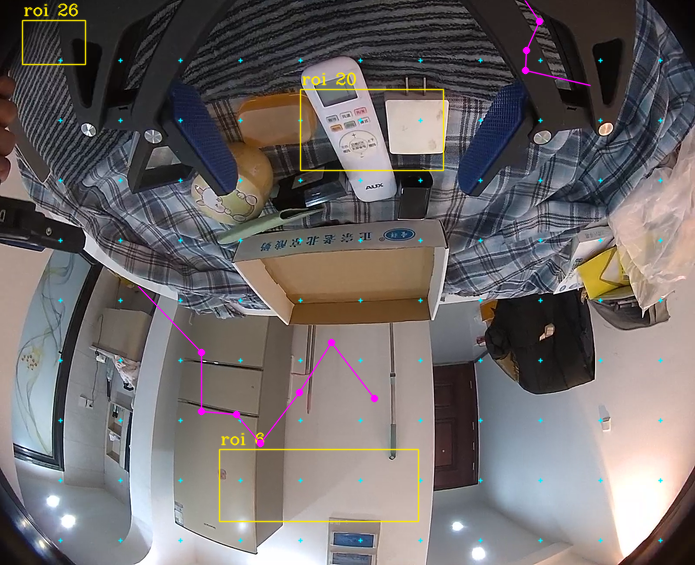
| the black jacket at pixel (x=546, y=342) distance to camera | 107.9 cm |
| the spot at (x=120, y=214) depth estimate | 26.6 cm |
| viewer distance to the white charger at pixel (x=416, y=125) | 17.2 cm |
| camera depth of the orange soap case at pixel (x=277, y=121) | 17.2 cm |
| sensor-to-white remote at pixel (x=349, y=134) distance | 18.4 cm |
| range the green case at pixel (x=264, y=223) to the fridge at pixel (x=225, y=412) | 132.6 cm |
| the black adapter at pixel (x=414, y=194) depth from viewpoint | 22.2 cm |
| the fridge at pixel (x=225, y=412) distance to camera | 113.1 cm |
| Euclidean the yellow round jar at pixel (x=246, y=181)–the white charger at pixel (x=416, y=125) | 13.7 cm |
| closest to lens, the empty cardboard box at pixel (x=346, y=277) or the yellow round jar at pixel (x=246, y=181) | The yellow round jar |
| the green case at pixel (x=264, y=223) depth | 20.2 cm |
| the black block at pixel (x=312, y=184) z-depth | 22.2 cm |
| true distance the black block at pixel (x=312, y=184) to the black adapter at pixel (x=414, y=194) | 8.9 cm |
